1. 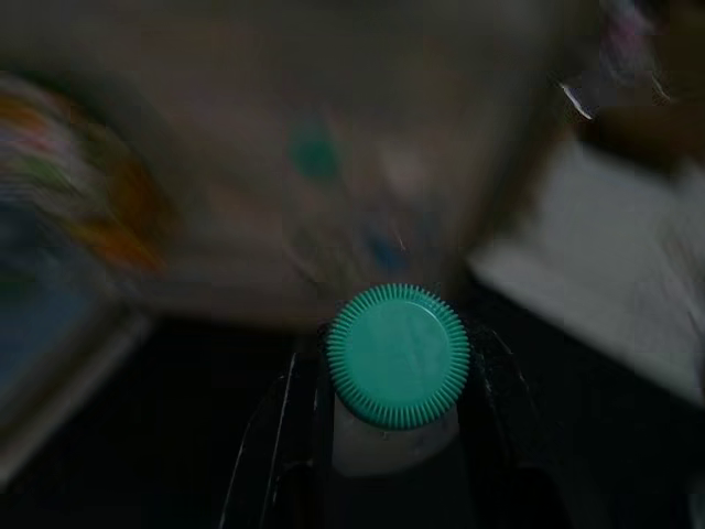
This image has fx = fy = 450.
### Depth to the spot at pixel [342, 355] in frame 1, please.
about 3.4in

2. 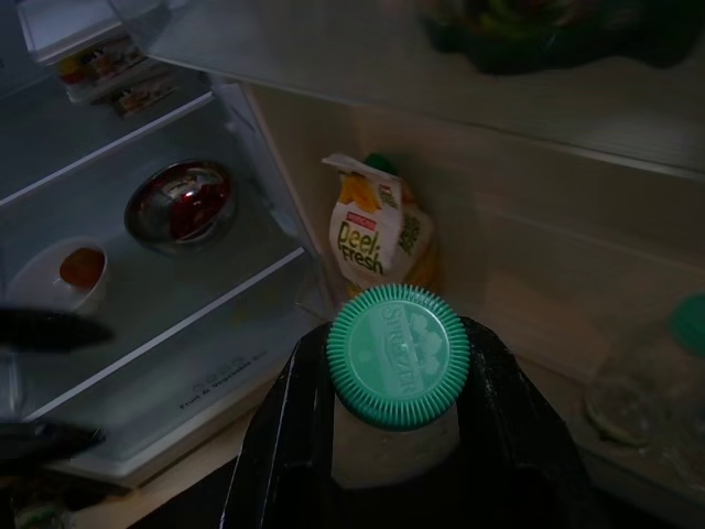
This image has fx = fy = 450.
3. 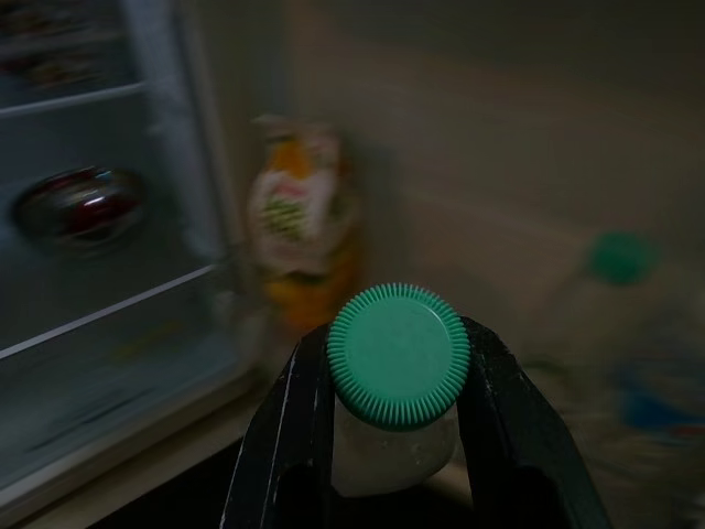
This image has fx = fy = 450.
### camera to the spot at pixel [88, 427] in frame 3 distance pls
about 20.0in

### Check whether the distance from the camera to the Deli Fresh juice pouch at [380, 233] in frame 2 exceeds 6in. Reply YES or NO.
YES

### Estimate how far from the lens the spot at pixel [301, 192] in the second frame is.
about 14.7in

